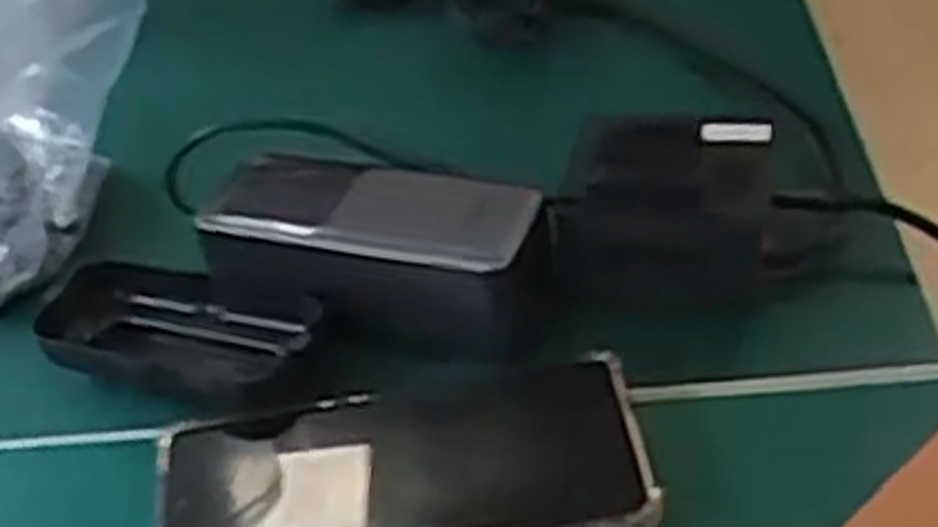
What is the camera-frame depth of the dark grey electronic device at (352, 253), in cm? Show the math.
Edges: (197, 231), (550, 278)
Physical span across the line of sight ~ 13.7 cm
Span in pixels = sqrt((550 - 197)**2 + (278 - 231)**2) = 356 px
Focal length ~ 1380 px
Depth = focal length * physical span / span in pixels = 1380 * 13.7 / 356 = 53.1 cm
